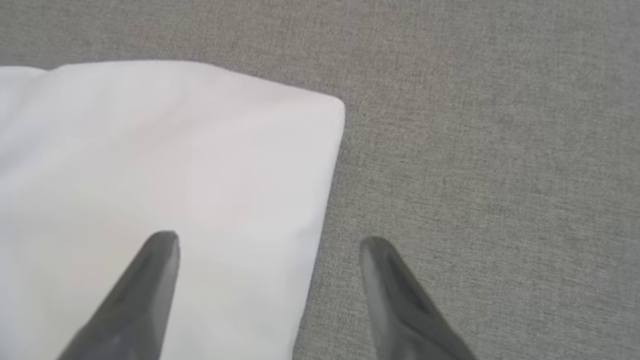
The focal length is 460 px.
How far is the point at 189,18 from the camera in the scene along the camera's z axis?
0.774ft

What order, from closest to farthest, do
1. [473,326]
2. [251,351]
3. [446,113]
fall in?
[251,351], [473,326], [446,113]

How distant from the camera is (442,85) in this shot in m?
0.220

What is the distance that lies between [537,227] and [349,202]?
0.241 feet

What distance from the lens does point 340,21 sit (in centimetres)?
23.4

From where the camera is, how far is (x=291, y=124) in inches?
7.15

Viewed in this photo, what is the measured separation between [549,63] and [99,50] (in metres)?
0.217

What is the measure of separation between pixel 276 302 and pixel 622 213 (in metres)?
0.141

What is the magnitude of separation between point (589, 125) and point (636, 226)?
0.046 m

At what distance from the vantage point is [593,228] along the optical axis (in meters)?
0.194

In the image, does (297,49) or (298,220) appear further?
(297,49)

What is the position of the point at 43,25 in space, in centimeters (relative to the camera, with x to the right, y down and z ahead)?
(-15.1, -8.6, 23.6)

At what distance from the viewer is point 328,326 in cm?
17.9

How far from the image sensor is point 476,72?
0.222 meters

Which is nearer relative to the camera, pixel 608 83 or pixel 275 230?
pixel 275 230

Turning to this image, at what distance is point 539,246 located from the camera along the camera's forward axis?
19.1 cm

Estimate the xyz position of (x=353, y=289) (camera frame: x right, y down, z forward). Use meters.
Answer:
(0.013, 0.044, 0.184)

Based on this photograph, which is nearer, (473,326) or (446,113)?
(473,326)

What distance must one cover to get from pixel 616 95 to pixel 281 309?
0.566ft

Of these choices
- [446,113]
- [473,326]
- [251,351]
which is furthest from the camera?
[446,113]

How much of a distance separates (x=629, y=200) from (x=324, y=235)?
12.1 cm

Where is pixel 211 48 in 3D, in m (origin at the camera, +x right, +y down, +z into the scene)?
(-0.054, -0.065, 0.228)

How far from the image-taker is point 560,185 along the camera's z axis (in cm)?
20.1
